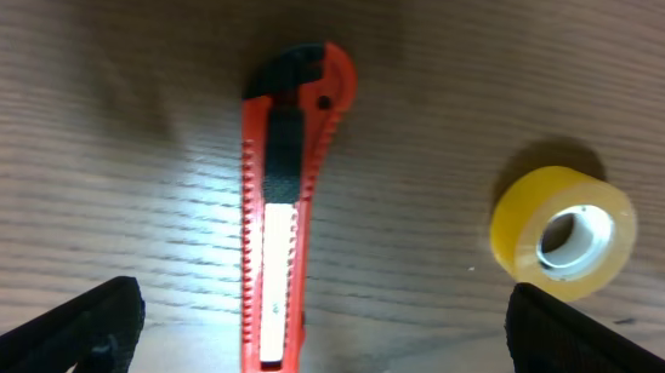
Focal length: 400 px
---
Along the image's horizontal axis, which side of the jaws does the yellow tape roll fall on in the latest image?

Right

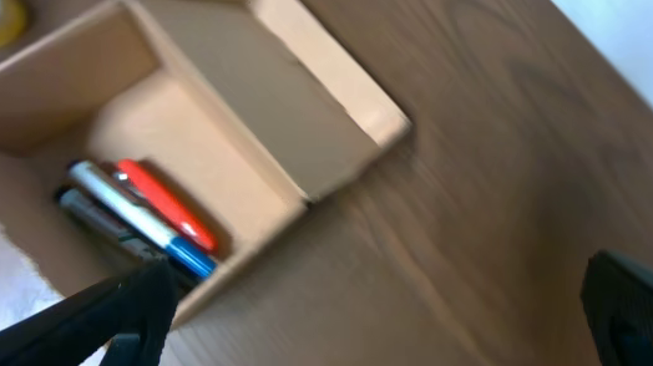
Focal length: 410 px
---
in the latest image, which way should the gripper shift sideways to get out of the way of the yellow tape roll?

Right

